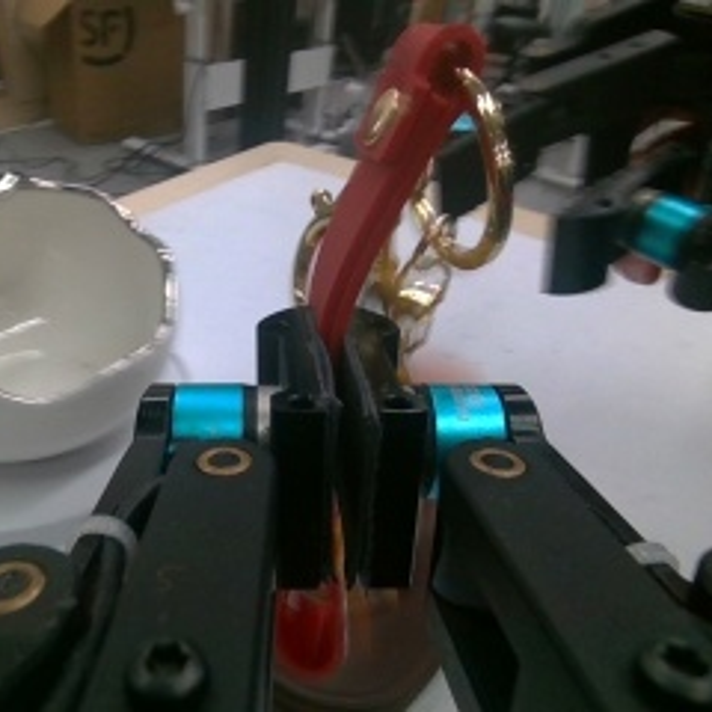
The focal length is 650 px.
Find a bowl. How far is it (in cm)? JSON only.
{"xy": [4, 310], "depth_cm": 31.7}
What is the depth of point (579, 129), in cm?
19.0
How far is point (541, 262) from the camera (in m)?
0.524
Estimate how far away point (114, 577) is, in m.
0.065
